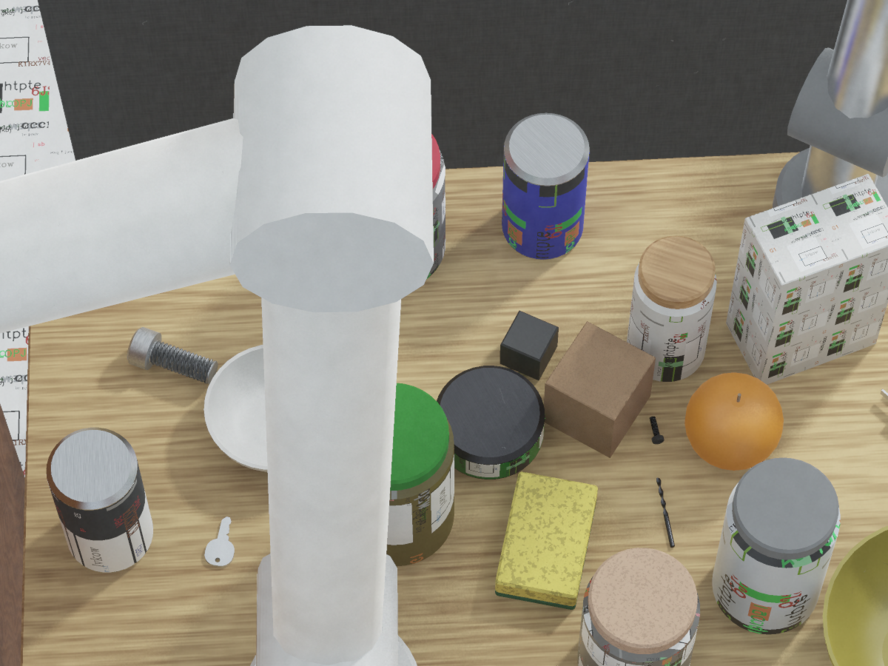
**Question:** How far does the cube seen at (528, 345) lie from the point of view of this shot in centimeters?
**Answer:** 208

**Question:** How far does the can seen at (493, 421) lie from the point of view of this shot in centimeters?
**Answer:** 204

**Question:** How far does the bolt seen at (656, 431) lie from the point of view of this shot in centimeters?
**Answer:** 207

**Question:** How far does the surface at (498, 207) lie from the point of view of this shot in centimeters?
**Answer:** 218

**Question:** How far does the surface at (189, 200) lie from the point of view of this shot in centimeters?
**Answer:** 130

**Question:** How far does the surface at (17, 486) lie from the point of view of this shot in centimeters?
**Answer:** 263

